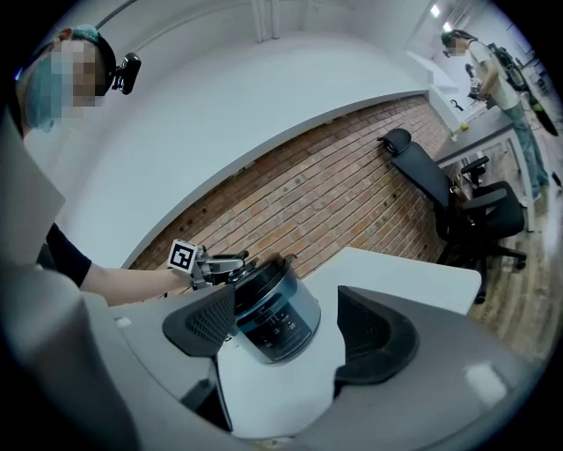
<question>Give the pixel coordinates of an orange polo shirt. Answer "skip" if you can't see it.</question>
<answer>skip</answer>
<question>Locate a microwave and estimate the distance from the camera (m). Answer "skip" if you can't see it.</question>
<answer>skip</answer>
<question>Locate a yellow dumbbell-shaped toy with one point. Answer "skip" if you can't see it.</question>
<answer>skip</answer>
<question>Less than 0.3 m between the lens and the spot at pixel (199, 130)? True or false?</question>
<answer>False</answer>
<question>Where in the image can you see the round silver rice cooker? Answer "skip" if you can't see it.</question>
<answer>(273, 321)</answer>
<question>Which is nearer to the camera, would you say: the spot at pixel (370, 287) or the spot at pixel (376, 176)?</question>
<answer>The spot at pixel (370, 287)</answer>
